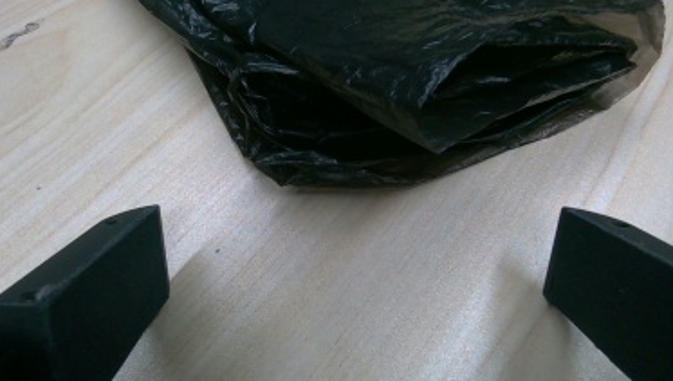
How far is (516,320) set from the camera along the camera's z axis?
0.325 feet

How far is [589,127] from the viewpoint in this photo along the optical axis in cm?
12.6

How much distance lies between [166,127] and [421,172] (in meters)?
0.08

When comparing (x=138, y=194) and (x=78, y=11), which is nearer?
(x=138, y=194)

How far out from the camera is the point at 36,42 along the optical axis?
134mm

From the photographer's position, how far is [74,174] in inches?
4.38

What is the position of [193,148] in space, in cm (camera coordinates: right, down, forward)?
(-4.3, -1.3, 11.7)

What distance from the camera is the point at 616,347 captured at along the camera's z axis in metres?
0.07

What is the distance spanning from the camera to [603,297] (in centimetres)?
7.5

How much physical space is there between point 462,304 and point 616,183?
0.06 m

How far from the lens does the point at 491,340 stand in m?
0.10

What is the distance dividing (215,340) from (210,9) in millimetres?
92

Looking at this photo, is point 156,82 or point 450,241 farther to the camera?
point 156,82

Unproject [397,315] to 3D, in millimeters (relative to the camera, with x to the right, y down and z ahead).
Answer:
(15, 31, 98)

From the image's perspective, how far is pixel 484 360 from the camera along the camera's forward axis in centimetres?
9.4
